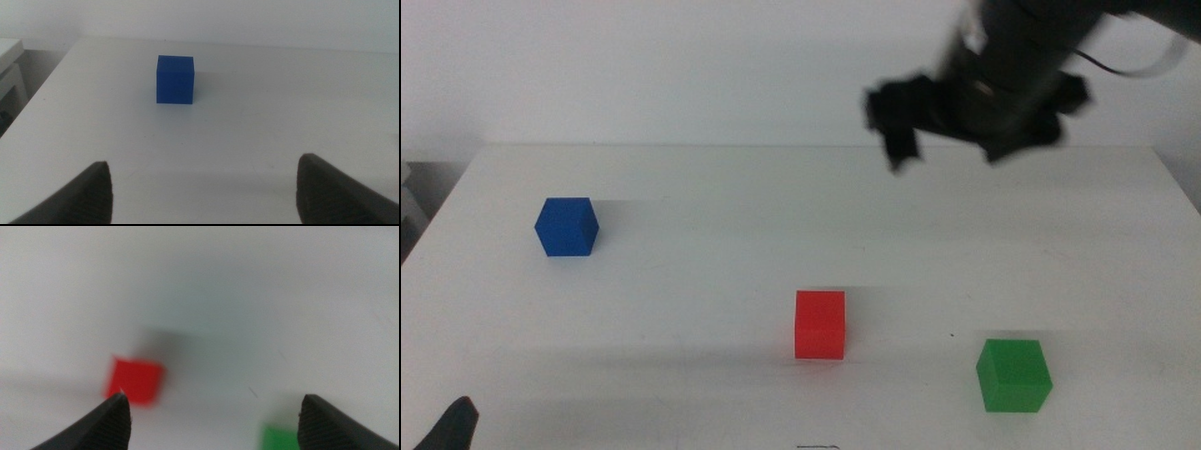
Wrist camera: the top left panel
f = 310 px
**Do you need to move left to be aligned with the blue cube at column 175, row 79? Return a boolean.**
True

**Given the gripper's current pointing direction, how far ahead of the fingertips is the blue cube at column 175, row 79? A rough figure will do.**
The blue cube at column 175, row 79 is 0.30 metres ahead.

